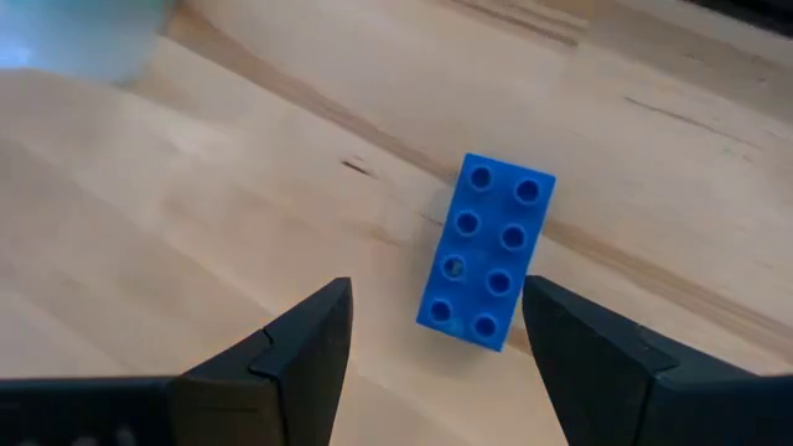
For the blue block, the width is 0.030 m.
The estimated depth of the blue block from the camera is 0.137 m.
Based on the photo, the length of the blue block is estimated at 0.062 m.
